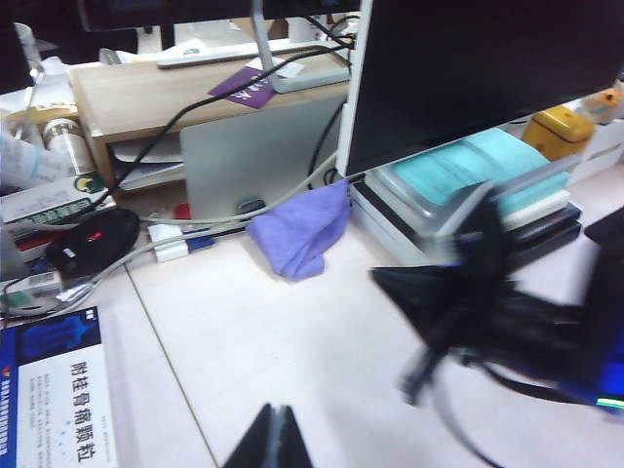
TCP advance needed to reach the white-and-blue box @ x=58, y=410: 0.211 metres
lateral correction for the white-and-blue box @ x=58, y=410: Left
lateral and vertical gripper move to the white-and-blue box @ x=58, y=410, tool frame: 0.232 metres to the left / 0.258 metres down
